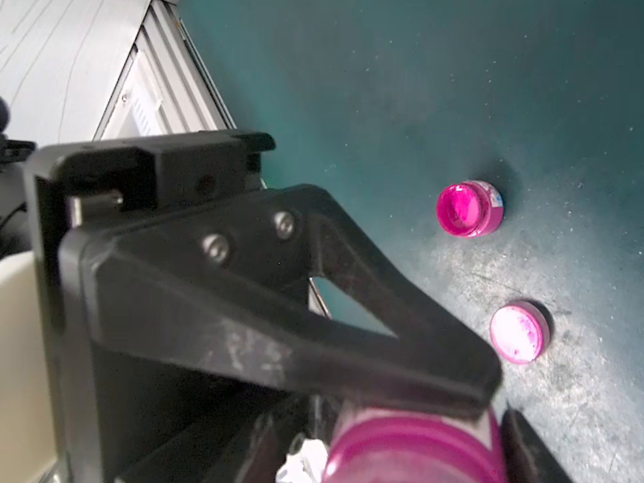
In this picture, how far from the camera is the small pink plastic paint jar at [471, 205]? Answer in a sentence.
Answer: Looking through the camera, the small pink plastic paint jar at [471, 205] is about 268 mm away.
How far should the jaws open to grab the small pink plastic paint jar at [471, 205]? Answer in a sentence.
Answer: From the image, the width of the small pink plastic paint jar at [471, 205] is estimated at 40 mm.
